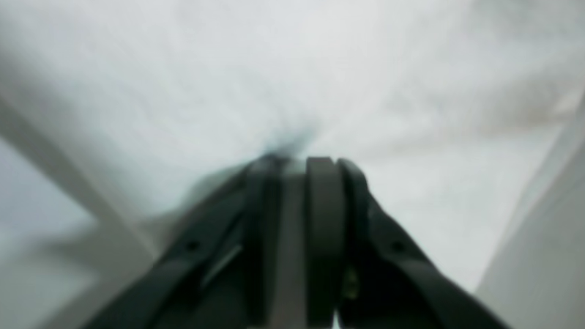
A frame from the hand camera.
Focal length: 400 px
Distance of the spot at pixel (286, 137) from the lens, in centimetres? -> It's 12 centimetres away.
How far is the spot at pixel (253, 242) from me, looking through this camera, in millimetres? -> Estimated at 86 millimetres.
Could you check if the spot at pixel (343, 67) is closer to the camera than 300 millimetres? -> Yep.
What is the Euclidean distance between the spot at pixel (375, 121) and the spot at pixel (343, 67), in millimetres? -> 19 millimetres
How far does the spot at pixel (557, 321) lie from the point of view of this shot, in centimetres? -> Close to 14 centimetres.
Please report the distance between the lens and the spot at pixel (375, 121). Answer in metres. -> Its depth is about 0.13 metres.
